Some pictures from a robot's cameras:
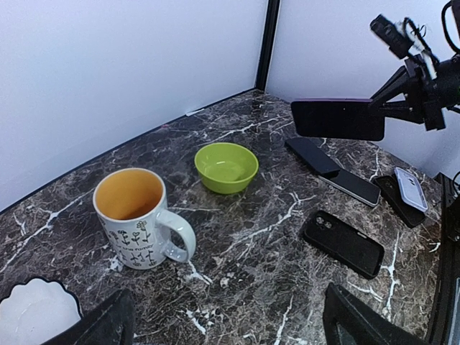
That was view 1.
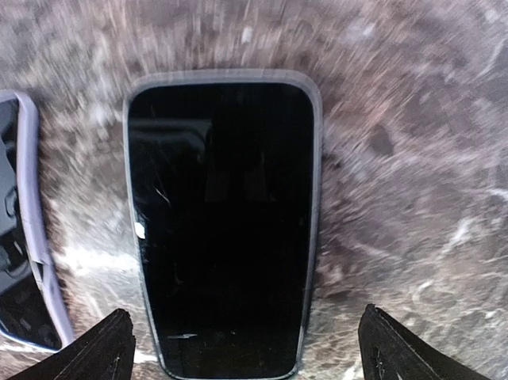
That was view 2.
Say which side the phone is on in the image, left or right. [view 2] left
